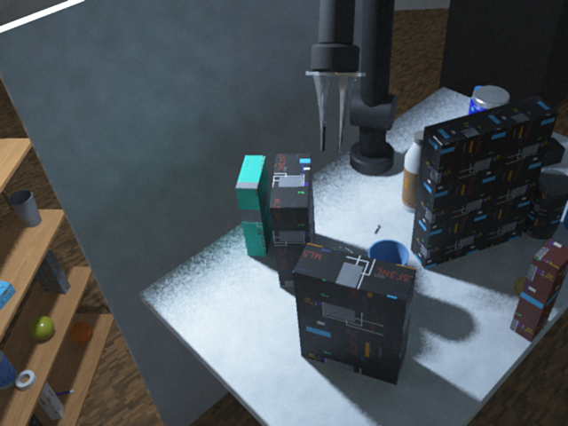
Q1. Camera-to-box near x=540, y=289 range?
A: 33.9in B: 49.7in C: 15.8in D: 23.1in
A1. A

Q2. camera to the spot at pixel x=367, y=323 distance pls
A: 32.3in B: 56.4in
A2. A

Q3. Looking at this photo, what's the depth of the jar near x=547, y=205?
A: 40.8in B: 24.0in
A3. A

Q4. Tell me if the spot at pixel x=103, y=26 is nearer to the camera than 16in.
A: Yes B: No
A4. B

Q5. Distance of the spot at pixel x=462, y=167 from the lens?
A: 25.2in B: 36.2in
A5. B

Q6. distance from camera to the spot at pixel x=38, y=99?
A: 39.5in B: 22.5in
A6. A

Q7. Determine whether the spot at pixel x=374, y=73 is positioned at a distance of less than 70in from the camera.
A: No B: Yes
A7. B

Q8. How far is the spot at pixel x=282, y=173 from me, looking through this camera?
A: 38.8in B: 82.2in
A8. A

